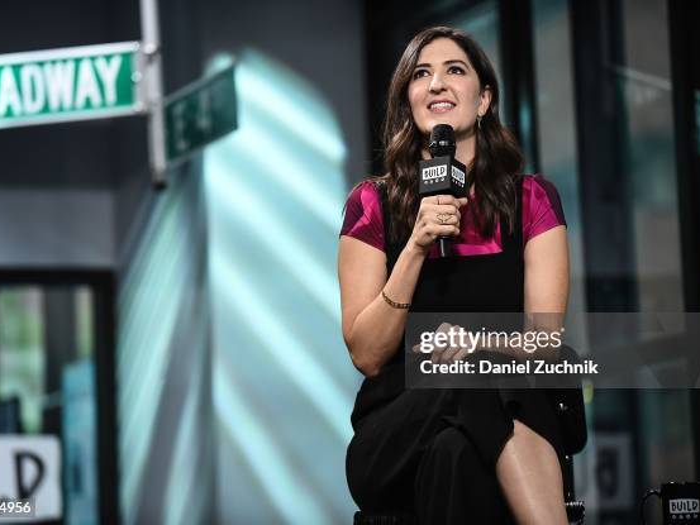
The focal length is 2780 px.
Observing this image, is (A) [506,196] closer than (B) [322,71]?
Yes

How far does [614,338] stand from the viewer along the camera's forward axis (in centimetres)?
593

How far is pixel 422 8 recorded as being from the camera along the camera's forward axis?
42.0ft

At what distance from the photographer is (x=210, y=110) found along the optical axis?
31.9ft

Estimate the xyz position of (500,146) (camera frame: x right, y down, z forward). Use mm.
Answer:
(275, -213, 5087)

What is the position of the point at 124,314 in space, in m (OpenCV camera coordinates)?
(-1.18, 0.27, 14.61)

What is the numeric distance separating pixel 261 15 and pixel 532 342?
8.43 m

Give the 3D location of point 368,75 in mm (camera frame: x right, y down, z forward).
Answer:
(91, -902, 13399)

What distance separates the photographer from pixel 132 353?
47.3ft

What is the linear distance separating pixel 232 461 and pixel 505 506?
25.6ft

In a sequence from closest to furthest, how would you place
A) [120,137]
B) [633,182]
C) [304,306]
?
[633,182] < [304,306] < [120,137]

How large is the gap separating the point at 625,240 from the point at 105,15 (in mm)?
4900

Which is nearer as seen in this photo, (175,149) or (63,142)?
(175,149)

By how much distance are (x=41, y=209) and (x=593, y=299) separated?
453cm

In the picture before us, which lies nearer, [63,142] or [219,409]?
[219,409]

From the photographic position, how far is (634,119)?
1061 centimetres

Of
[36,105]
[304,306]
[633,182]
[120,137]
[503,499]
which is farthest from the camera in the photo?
[120,137]

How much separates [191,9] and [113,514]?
10.6 ft

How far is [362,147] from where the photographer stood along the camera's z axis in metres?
13.2

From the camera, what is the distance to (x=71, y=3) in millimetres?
14828

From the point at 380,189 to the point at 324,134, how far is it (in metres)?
7.84

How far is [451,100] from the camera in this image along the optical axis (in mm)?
4997

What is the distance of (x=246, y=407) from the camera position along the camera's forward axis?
12.4m
